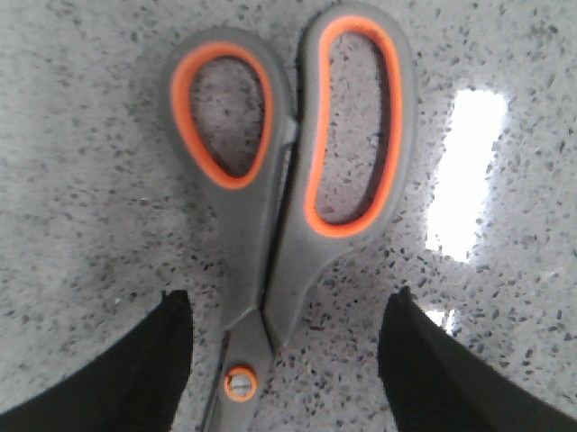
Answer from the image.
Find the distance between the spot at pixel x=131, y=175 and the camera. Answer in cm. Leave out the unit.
14.7
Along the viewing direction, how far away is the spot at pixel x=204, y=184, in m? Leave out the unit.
0.138
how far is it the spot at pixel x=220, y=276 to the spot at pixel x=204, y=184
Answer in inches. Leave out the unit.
1.3
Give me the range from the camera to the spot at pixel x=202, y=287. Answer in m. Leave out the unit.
0.149
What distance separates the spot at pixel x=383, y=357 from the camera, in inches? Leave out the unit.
4.4
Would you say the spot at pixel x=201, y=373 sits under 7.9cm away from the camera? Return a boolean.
false
